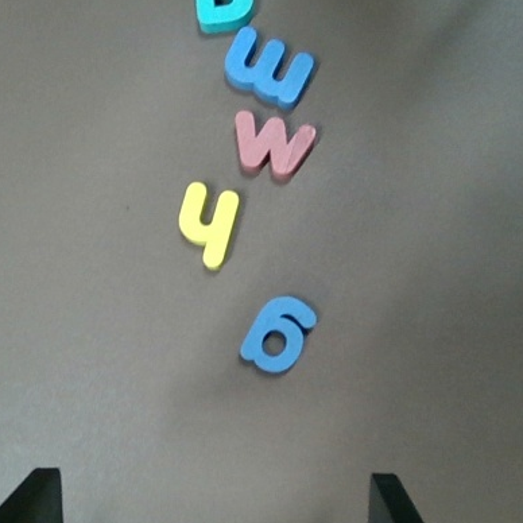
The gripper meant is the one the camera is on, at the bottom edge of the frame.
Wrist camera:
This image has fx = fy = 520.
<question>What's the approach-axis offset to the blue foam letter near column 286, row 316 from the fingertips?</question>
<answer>6.6 centimetres</answer>
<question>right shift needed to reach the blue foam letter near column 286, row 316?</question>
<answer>Yes</answer>
